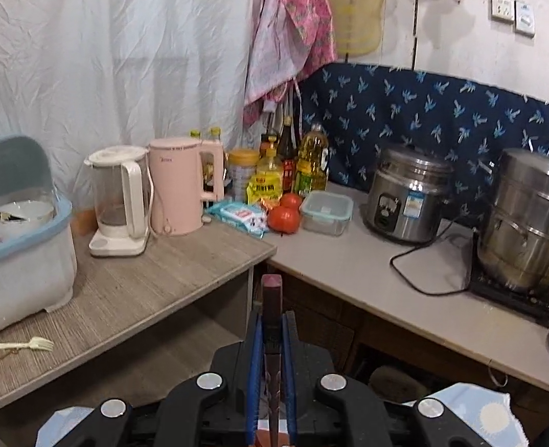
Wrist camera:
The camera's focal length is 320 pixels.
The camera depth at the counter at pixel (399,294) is 66.8 cm.
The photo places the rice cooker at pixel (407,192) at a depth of 80.9 cm.
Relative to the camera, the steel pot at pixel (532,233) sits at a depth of 53.6 cm.
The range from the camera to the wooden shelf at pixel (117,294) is 54.8 cm.
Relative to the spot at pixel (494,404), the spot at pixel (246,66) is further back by 63.3 cm.
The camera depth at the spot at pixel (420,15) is 91.8 cm.
